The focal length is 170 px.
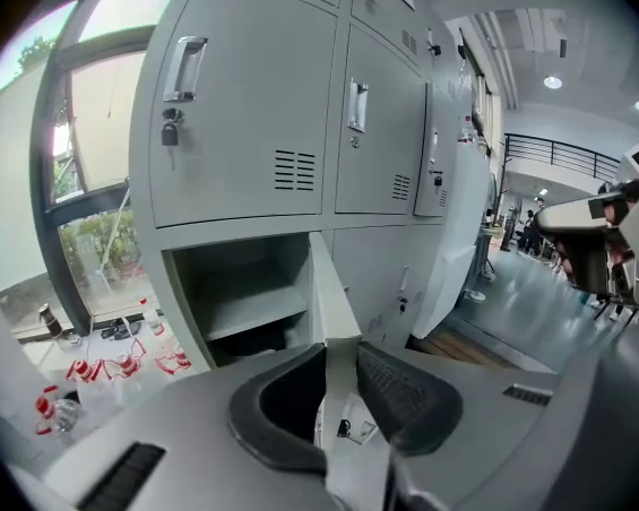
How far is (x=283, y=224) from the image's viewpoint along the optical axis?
281mm

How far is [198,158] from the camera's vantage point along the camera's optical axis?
18.7 centimetres

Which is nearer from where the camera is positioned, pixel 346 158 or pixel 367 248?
pixel 346 158

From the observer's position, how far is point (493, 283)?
1.275 m

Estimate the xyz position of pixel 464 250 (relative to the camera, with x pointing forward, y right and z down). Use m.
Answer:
(0.735, 0.772, -0.035)

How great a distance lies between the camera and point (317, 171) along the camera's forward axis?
0.915 ft

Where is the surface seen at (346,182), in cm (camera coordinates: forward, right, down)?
(31.5, 5.1, -14.2)

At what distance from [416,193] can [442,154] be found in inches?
8.45

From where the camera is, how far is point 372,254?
425 mm

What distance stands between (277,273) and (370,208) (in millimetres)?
329

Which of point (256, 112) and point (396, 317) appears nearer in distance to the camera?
point (256, 112)

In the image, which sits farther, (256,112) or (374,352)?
(256,112)

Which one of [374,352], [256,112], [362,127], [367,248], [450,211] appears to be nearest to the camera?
[374,352]

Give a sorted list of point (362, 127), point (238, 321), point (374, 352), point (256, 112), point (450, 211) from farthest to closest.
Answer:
point (450, 211), point (238, 321), point (362, 127), point (256, 112), point (374, 352)

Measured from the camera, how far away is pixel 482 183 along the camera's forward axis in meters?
0.643

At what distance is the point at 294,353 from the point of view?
0.092m

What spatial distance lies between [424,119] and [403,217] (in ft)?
1.004

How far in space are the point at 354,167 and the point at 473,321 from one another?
1.281m

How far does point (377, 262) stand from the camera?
0.445 meters

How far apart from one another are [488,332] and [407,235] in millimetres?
1022

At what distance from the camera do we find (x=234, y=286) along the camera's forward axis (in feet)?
1.496

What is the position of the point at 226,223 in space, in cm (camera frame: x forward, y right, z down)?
(23.5, -13.5, -4.7)

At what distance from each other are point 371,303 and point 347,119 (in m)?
0.477
